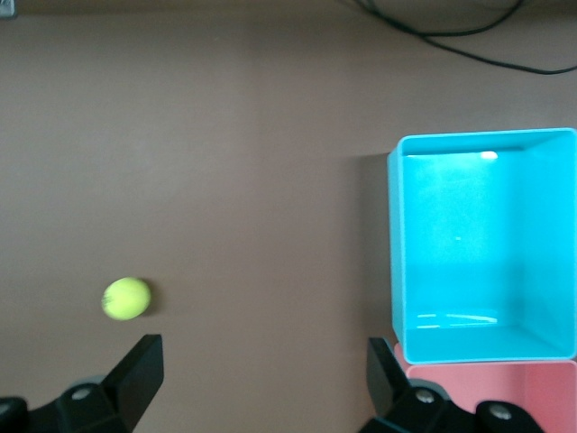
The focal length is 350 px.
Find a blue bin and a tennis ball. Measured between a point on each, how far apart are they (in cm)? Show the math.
Blue bin: at (483, 212), depth ~ 57.3 cm
Tennis ball: at (127, 297), depth ~ 55.4 cm
Gap in the image plane ~ 59.5 cm
Depth gap = 57.3 - 55.4 = 1.9 cm
Total distance = sqrt(gap in the image plane**2 + depth gap**2) = sqrt(59.5**2 + 1.9**2) = 59.5 cm
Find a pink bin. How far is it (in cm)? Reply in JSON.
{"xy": [539, 387], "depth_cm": 56.0}
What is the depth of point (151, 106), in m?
0.582
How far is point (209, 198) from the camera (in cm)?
58.7
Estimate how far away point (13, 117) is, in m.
0.590
